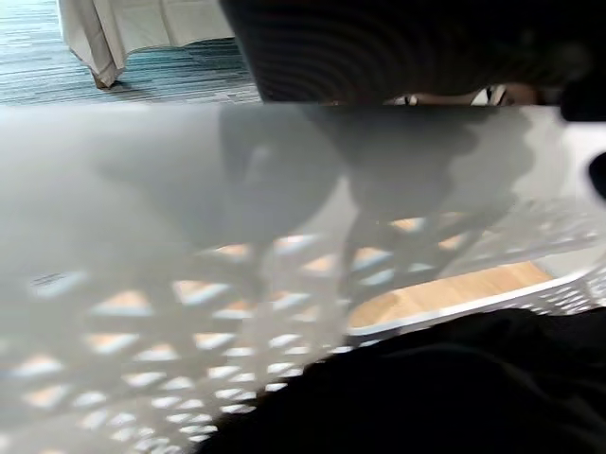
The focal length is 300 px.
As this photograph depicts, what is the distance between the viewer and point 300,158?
0.060 meters

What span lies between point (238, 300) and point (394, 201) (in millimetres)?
42

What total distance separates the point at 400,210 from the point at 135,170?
54 millimetres

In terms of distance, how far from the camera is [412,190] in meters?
0.068

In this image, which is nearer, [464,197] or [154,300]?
[154,300]

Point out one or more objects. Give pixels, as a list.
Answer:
- wall [188, 283]

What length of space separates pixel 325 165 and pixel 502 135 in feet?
0.129

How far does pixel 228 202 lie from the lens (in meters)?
0.061

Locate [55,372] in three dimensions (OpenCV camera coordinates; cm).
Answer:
(-4.6, 2.3, 5.3)

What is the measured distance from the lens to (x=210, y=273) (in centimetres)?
6.2

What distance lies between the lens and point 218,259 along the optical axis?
6.2 cm

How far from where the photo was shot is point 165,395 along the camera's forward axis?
0.261ft

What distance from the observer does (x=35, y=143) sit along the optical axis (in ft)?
0.115

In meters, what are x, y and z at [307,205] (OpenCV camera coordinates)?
(-0.001, -0.008, 0.064)

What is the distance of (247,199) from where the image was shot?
0.062 m

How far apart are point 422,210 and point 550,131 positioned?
0.105 ft

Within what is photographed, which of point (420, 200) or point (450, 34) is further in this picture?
point (420, 200)

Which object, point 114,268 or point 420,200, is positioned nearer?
point 114,268
